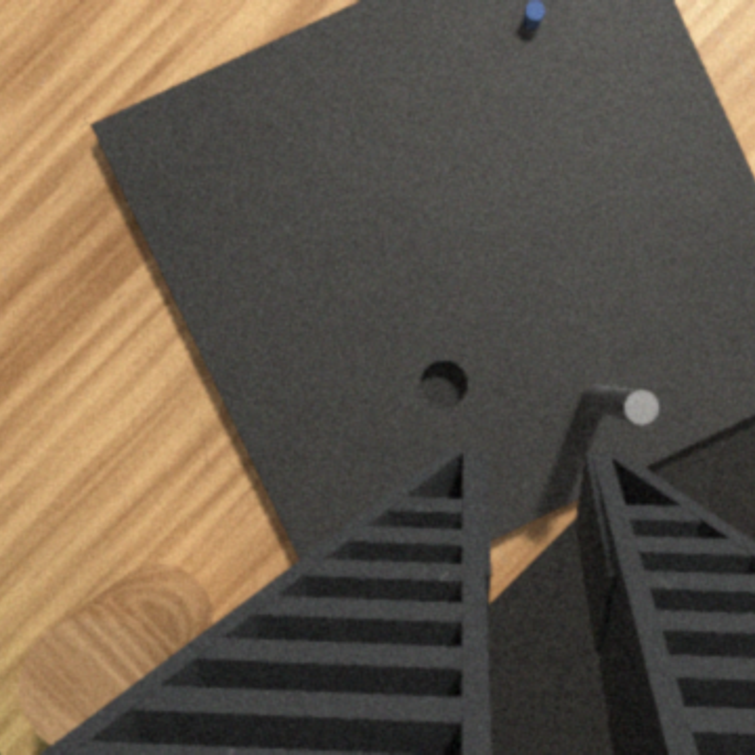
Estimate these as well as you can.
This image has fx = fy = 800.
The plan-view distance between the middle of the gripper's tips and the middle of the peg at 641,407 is 2 inches.
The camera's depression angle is 87°.
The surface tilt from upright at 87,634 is 90°.
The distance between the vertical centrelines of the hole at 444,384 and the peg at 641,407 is 2 inches.
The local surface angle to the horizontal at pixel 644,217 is 0°.
